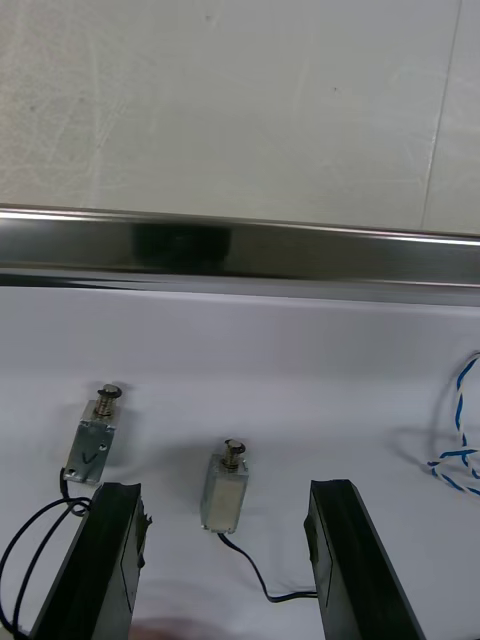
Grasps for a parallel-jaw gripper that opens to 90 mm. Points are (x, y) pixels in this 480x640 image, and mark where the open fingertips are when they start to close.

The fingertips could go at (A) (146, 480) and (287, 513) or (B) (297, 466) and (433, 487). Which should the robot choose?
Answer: A

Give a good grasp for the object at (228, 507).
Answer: [[161, 478], [281, 499]]

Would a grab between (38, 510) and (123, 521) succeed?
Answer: No

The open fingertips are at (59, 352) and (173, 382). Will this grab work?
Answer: No

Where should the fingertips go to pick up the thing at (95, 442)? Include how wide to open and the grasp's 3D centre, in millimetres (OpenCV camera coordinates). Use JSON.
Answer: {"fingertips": [[41, 412], [151, 441]], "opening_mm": 33, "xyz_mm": [-39, 35, 115]}

